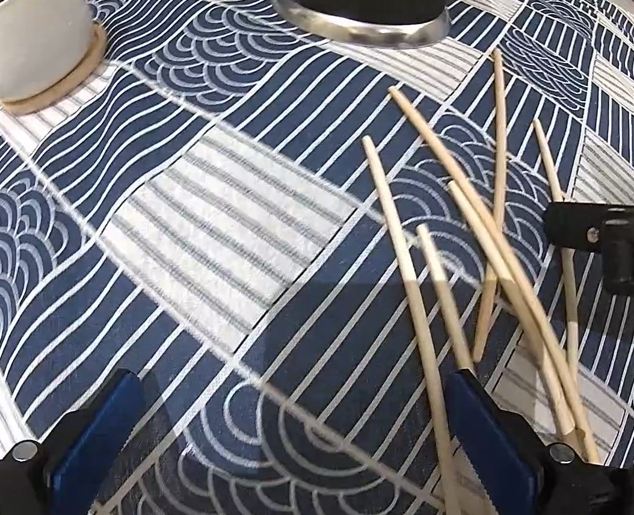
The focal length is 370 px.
the spot at column 150, row 141 or the spot at column 559, row 426 farther away: the spot at column 150, row 141
the spot at column 335, row 152 or the spot at column 277, row 310 farther away: the spot at column 335, row 152
the spot at column 189, row 169 or the spot at column 258, row 347 farther away: the spot at column 189, row 169
measured distance the spot at column 189, row 169 to the spot at column 258, row 347: 7.7 centimeters
depth to the spot at column 53, row 252: 12.3 centimeters
the spot at column 277, row 310 → the spot at column 53, row 252 length: 9.6 centimeters
range the spot at column 150, row 141 to the spot at column 335, row 152: 8.1 centimeters
